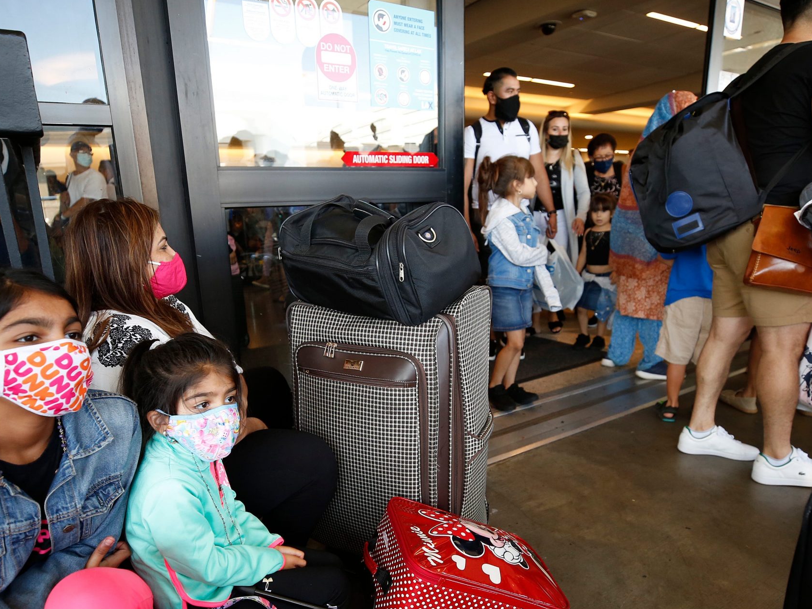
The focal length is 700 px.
farther from camera: point (368, 87) or the black duffel bag seen at (380, 260)? -> Point (368, 87)
In terms of depth, which comes first from the camera: point (318, 417) or the red minnie mouse suitcase seen at (462, 588)? -> The red minnie mouse suitcase seen at (462, 588)
What distance separates point (46, 444) from the camera? -> 3.8 feet
